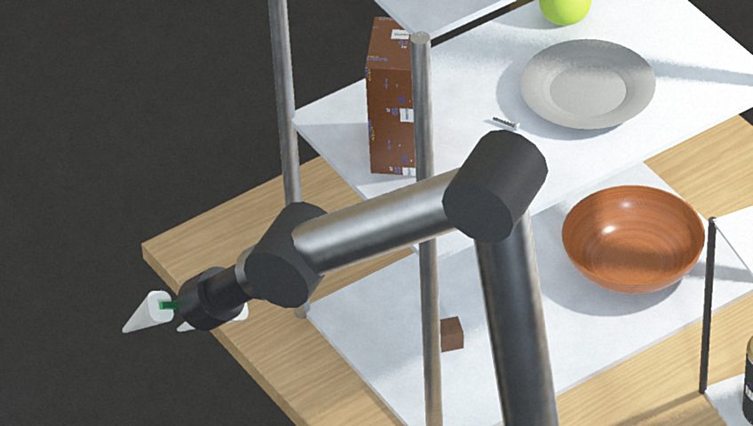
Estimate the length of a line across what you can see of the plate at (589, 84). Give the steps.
Real span ≈ 15.6 cm
Endpoints: (519, 84), (655, 84)
Span in the image = 655 − 519 = 136 px
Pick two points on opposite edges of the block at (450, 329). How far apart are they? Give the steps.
Real span ≈ 3.8 cm
Endpoints: (450, 318), (452, 350)
Span in the image = √((452 − 450)² + (350 − 318)²) = 32 px
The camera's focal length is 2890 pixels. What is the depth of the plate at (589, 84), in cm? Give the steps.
Distance from the camera = focal length × real span ÷ span in the image = 2890 × 15.6 ÷ 136 = 331.5 cm
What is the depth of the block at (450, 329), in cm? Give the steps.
Distance from the camera = focal length × real span ÷ span in the image = 2890 × 3.8 ÷ 32 = 343.2 cm
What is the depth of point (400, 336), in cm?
350.5
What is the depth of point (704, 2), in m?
5.252
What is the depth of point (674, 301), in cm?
353.0
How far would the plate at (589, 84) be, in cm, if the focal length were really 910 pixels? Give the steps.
Distance from the camera = focal length × real span ÷ span in the image = 910 × 15.6 ÷ 136 = 104.4 cm
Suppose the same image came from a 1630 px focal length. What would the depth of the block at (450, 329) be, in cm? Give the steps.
Distance from the camera = focal length × real span ÷ span in the image = 1630 × 3.8 ÷ 32 = 193.6 cm
